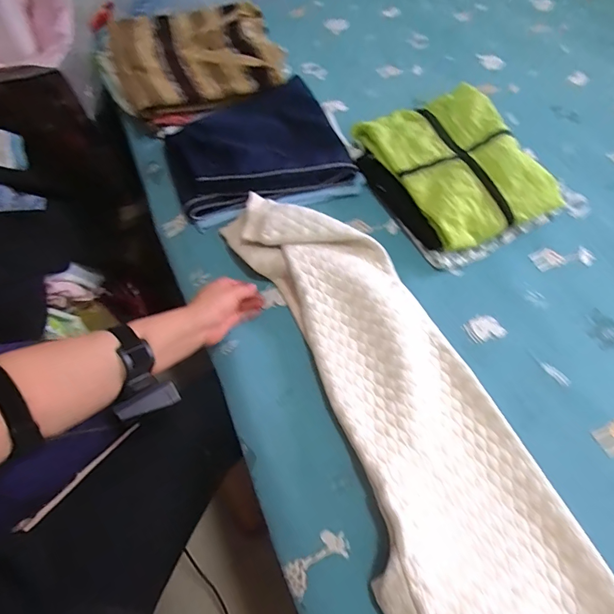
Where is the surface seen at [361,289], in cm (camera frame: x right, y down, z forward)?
(7.8, -2.6, 59.6)

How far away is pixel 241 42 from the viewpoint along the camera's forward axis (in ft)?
2.589

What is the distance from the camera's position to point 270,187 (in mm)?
691

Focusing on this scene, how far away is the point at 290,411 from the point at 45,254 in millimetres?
476

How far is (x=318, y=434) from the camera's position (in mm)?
535

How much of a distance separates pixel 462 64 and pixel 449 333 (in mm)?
664

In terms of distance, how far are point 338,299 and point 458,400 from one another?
0.209 m

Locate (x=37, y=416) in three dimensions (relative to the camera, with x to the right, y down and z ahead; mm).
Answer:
(-244, 100, 376)

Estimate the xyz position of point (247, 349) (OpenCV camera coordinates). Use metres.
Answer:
(-0.085, 0.061, 0.590)

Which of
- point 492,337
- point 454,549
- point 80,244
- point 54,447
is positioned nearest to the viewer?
point 454,549

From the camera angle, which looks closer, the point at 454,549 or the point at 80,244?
the point at 454,549

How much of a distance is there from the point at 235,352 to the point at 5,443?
28.4 centimetres

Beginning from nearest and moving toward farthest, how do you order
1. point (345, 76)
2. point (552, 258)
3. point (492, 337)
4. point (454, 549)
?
point (454, 549), point (492, 337), point (552, 258), point (345, 76)

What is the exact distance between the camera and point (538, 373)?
0.564 metres

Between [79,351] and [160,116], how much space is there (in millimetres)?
534

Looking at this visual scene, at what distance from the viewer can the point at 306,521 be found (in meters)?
0.478

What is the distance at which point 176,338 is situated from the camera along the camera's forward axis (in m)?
0.487

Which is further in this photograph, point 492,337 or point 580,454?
point 492,337

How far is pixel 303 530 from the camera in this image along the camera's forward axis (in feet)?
1.552

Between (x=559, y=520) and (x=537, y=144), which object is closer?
(x=559, y=520)

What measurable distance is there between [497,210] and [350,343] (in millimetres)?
314

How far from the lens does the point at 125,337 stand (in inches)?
18.03

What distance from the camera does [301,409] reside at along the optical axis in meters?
0.553
